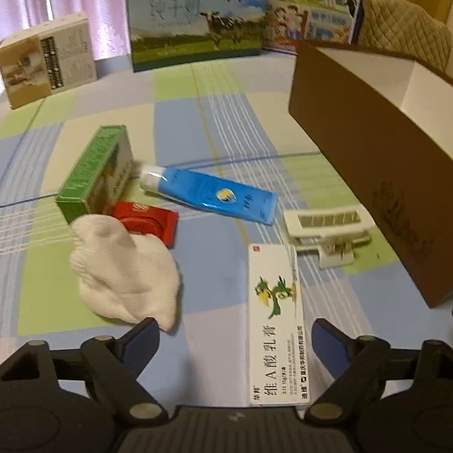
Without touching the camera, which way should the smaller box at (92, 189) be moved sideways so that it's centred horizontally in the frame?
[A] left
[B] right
[B] right
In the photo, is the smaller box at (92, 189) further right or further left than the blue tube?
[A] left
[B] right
[A] left
